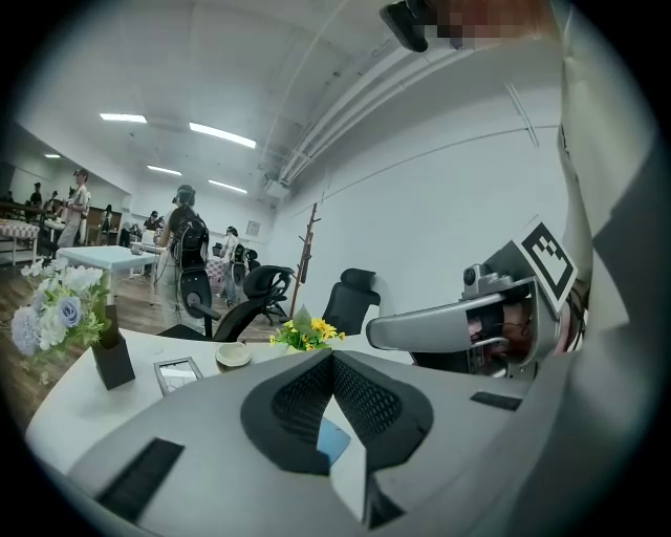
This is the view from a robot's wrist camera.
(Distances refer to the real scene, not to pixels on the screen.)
Measured point to point, pixel (282, 128) and pixel (286, 179) are 3.7 ft apart.
The z-distance from the camera to pixel (286, 179) is 10.7 ft.
From the lens, pixel (333, 323) is about 4.1 ft away.
The distance between the lens and pixel (282, 128) is 7.9 ft.
Looking at pixel (442, 310) and pixel (282, 170), the camera sits closer to pixel (442, 310).
